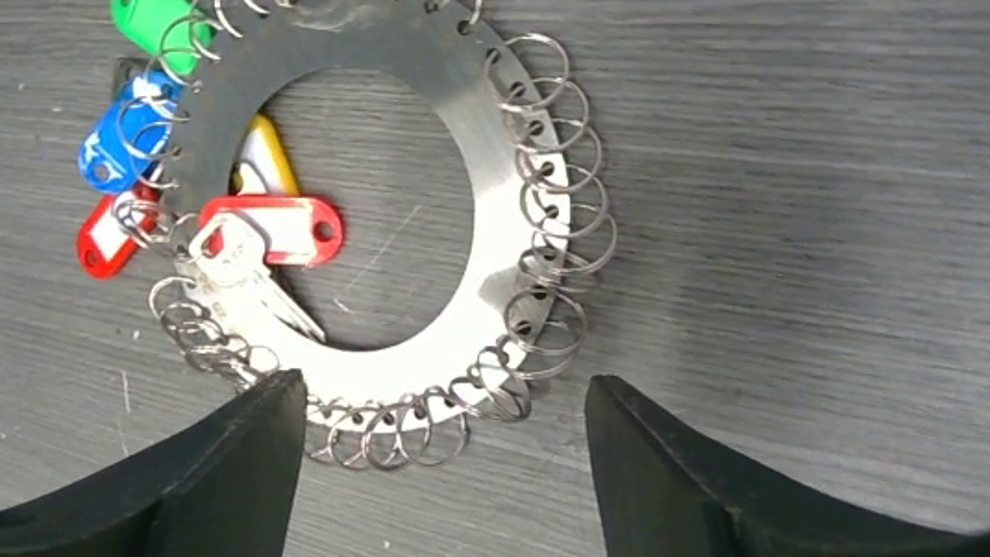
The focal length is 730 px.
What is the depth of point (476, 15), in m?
0.199
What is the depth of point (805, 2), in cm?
16.7
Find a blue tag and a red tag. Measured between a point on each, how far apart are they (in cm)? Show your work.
Blue tag: pixel (108, 165), depth ≈ 25.0 cm
Red tag: pixel (302, 228), depth ≈ 22.8 cm
Offset in the image plane ≈ 7.6 cm
Depth offset = 25.0 − 22.8 = 2.2 cm
Total distance = √(offset in the image plane² + depth offset²) = √(7.6² + 2.2²) = 7.9 cm
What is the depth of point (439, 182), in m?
0.213
